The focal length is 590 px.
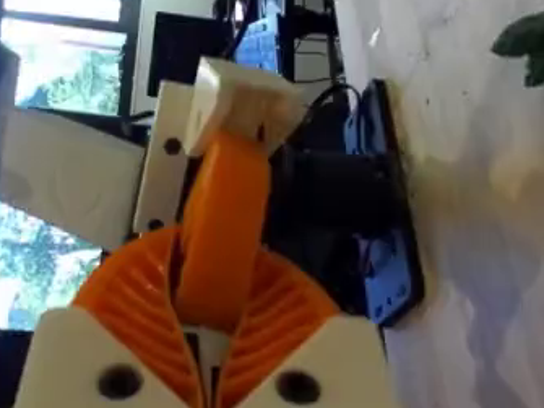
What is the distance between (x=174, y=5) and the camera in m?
2.131

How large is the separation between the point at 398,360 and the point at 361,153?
0.164m

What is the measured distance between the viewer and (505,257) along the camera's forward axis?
33.0cm

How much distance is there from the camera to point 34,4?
211.5 cm

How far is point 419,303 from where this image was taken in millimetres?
410

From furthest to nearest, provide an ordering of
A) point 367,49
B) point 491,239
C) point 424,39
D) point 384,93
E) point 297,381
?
point 367,49, point 384,93, point 424,39, point 491,239, point 297,381

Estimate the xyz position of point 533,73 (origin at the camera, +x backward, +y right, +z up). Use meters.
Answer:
(-0.298, 0.120, 0.060)

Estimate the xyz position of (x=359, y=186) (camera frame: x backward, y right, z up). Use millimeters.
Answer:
(-434, 61, 13)

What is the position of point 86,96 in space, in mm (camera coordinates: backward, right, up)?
(-2126, -680, 396)

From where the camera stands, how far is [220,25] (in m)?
1.480

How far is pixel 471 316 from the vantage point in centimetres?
35.4

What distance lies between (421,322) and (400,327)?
0.095 feet

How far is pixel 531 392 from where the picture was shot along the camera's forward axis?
30.2 centimetres

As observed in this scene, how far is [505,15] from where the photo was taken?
1.144 ft

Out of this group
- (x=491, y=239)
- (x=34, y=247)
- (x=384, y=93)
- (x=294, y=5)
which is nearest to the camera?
(x=491, y=239)

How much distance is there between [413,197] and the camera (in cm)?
43.2

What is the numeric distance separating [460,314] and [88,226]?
8.72 inches

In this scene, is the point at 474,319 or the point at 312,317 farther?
the point at 474,319

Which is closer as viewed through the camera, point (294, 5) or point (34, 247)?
point (294, 5)

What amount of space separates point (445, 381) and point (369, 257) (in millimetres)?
121

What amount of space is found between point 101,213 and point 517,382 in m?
0.230

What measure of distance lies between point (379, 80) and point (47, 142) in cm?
27.7

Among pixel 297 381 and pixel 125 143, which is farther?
pixel 125 143
